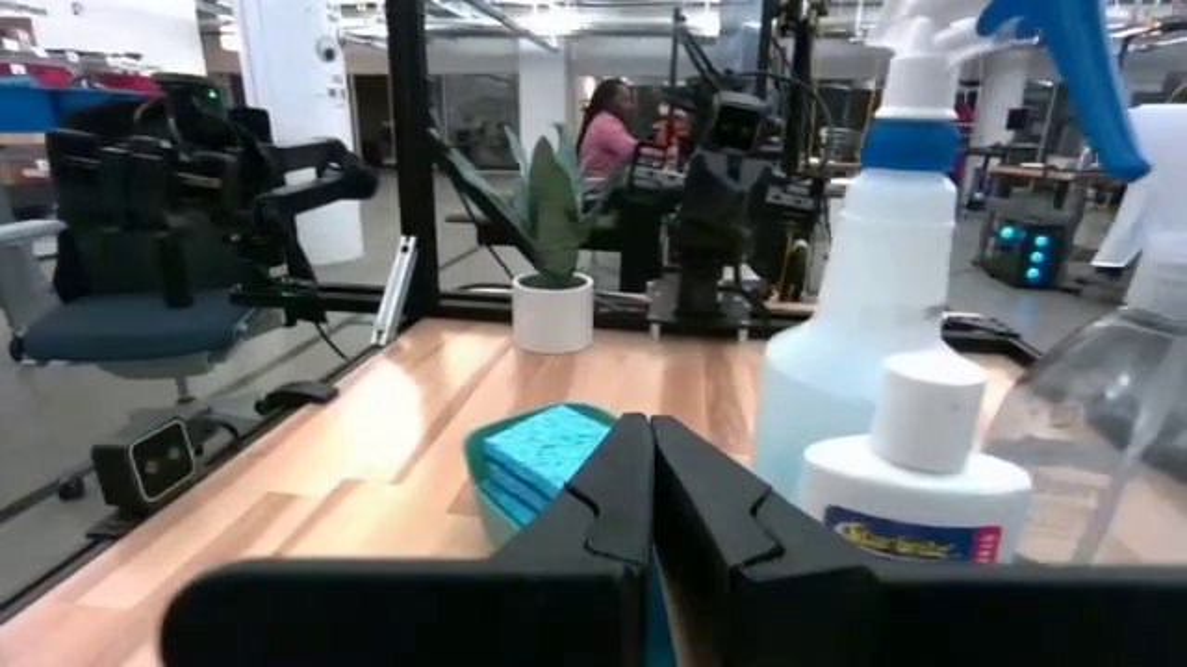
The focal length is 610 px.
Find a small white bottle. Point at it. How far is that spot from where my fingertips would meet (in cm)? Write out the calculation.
Where the fingertips would meet: at (653, 439), depth ~ 10.9 cm
Small white bottle: at (920, 499), depth ~ 17.2 cm
Ahead = object depth - fingertip depth = 17.2 - 10.9 = 6.3 cm
Right of the fingertips ~ 8.3 cm
Down from the fingertips ~ 2.8 cm
Distance = sqrt(ahead**2 + right**2 + down**2) = sqrt(6.3**2 + 8.3**2 + 2.8**2) = 10.8 cm
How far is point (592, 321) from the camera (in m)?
0.774
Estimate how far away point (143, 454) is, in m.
0.382
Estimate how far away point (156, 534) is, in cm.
37.3
